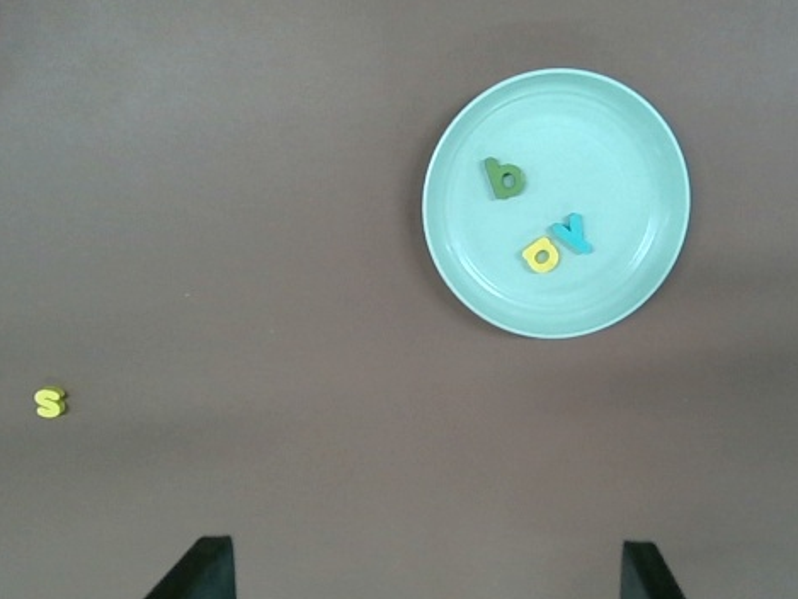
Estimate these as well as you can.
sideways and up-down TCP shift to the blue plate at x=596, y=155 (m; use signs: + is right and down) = (0.104, -0.141)
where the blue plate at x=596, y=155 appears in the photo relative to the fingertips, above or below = above
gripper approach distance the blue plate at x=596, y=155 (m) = 0.350
